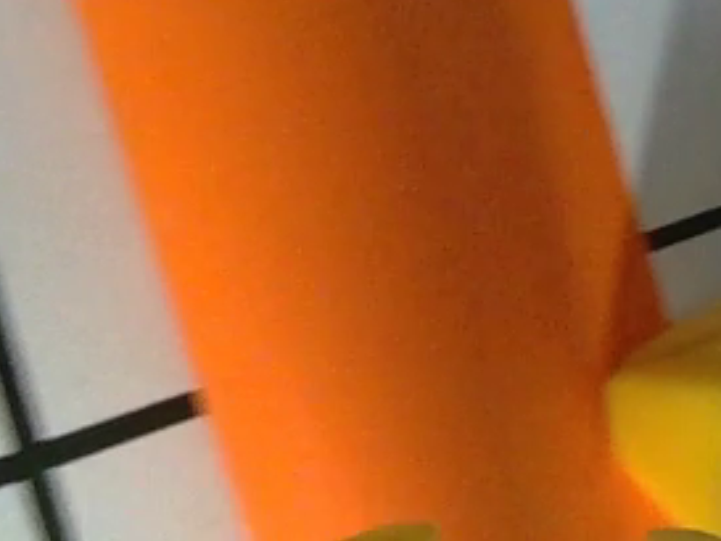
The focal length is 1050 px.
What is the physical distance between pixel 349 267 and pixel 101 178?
37 mm

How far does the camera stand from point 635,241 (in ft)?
0.598

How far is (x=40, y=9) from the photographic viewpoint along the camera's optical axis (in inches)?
5.76

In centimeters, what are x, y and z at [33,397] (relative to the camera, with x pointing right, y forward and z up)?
(-4.2, 14.7, -1.6)

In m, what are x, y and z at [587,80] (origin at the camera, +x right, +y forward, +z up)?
(0.040, 0.179, 0.033)

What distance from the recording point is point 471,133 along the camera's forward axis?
0.168 metres

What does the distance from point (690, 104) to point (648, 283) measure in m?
0.035

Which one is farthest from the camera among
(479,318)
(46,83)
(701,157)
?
(701,157)

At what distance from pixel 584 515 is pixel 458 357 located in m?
0.037

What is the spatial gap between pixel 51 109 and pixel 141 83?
0.040 ft

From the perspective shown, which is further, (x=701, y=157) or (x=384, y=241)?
(x=701, y=157)

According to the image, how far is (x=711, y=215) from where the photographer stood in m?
0.189

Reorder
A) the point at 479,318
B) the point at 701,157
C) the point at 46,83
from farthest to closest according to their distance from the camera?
the point at 701,157 → the point at 479,318 → the point at 46,83

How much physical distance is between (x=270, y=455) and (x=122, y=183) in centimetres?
4.4

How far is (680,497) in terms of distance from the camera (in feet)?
0.528

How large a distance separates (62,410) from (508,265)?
0.070 m

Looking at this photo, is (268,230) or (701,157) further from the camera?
(701,157)

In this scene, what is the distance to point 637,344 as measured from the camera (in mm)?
182

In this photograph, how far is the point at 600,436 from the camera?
0.179 meters

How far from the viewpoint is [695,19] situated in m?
0.188

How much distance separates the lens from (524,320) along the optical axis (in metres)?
0.171

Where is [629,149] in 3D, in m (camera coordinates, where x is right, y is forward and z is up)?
(0.048, 0.182, 0.022)

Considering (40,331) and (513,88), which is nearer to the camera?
(40,331)
